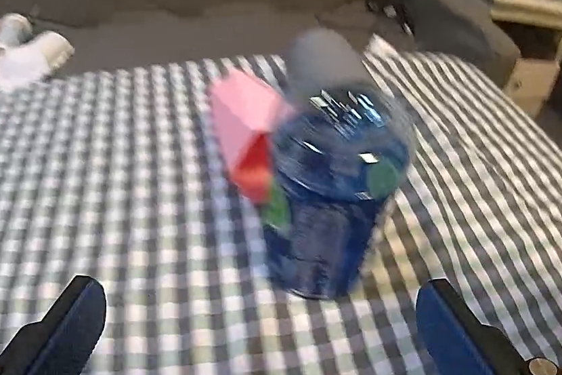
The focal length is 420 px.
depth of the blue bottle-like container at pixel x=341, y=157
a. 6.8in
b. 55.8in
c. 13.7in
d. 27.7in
a.
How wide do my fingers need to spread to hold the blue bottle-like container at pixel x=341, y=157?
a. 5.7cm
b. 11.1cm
a.
